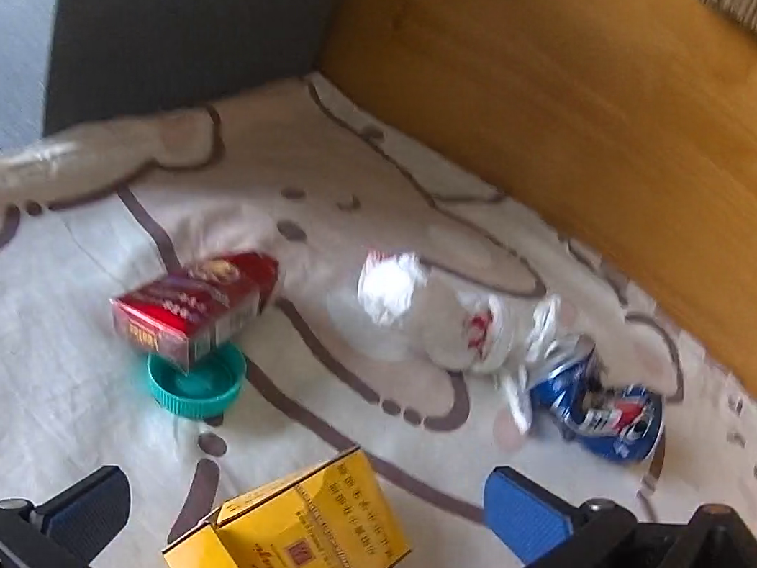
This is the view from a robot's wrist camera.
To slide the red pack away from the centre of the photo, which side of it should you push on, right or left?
Right.
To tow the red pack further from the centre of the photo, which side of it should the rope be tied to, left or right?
Left.
